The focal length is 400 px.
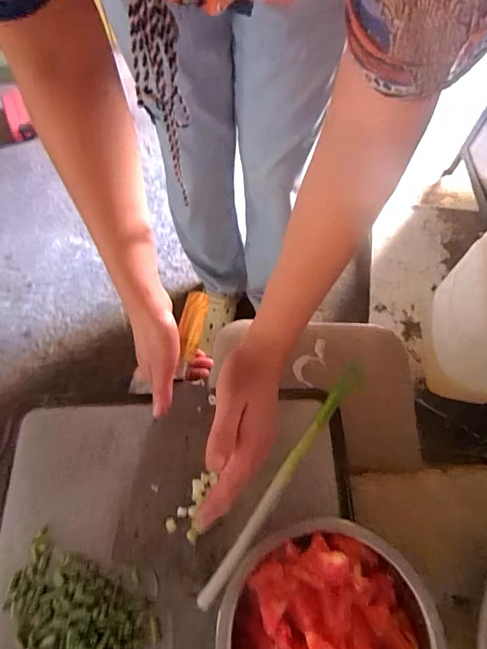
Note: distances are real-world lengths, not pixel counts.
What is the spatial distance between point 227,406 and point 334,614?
7.19 inches

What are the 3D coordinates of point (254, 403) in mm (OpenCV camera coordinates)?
(9, 64, 326)

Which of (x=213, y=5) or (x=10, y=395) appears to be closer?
(x=213, y=5)

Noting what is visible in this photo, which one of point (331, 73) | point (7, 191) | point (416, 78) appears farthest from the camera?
point (7, 191)

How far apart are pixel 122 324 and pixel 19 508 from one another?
694 mm

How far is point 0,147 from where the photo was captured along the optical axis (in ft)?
4.281

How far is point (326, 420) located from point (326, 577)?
0.159 meters

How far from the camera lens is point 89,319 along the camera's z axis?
42.19 inches

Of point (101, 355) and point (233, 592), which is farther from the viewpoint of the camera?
point (101, 355)

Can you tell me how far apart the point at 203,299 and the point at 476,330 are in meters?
0.538

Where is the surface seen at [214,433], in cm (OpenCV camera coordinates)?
(-2.3, 8.8, 32.0)

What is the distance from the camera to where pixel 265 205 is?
69.7 centimetres

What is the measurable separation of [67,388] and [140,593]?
694 mm

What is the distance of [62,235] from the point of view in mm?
1168

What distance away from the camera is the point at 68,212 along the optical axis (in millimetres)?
1180

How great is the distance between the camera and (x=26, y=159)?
1.279 meters

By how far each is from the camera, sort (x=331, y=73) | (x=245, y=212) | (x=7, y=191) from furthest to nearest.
(x=7, y=191) > (x=245, y=212) > (x=331, y=73)

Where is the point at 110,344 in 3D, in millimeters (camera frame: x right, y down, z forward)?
(-347, 52, 1044)

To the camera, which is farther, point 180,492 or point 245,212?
point 245,212

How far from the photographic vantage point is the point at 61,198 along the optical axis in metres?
1.190

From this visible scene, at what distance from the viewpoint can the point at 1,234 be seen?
1.176m

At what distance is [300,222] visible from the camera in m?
0.349

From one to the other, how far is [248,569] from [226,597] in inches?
1.08
